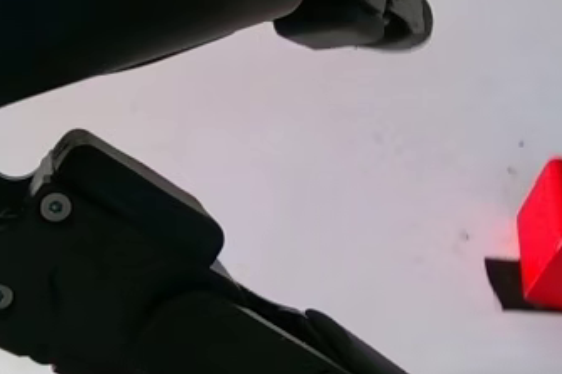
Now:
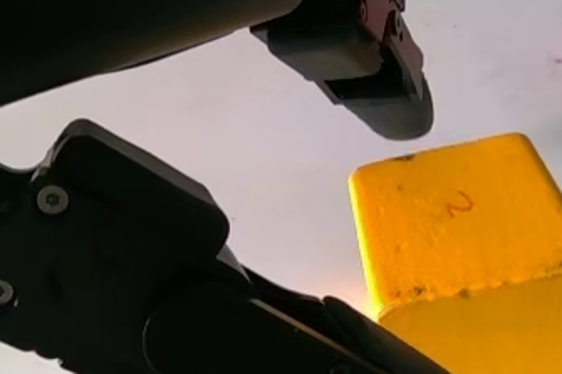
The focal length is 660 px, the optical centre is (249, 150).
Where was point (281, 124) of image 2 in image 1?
[225, 206]
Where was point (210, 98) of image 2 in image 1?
[169, 145]
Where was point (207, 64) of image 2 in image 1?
[173, 102]
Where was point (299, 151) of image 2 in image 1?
[234, 244]
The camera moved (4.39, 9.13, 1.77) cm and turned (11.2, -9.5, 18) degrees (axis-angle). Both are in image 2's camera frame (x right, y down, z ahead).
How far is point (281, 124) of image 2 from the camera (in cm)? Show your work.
Same point in image 1: (225, 206)
Lens distortion: small
Without the rotation = (225, 206) rotated by (-11.2, 9.5, -18) degrees = (375, 327)
Parallax in y = 327 − 124 = 203 px
Pixels from centre = 327 − 150 = 177 px
Depth = (focal length × move down − pixels from centre × move ahead) ÷ parallax = (660 × 9.13 − 177 × 1.77) ÷ 203 = (6025.8 − 313.29) ÷ 203 = 5712.51 ÷ 203 = 28.1 cm
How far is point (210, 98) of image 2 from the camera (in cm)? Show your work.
Same point in image 1: (169, 145)
Lens distortion: small
Without the rotation = (169, 145) rotated by (-11.2, 9.5, -18) degrees = (300, 282)
Parallax in y = 282 − 98 = 184 px
Pixels from centre = 282 − 150 = 132 px
Depth = (focal length × move down − pixels from centre × move ahead) ÷ parallax = (660 × 9.13 − 132 × 1.77) ÷ 184 = (6025.8 − 233.64) ÷ 184 = 5792.16 ÷ 184 = 31.5 cm
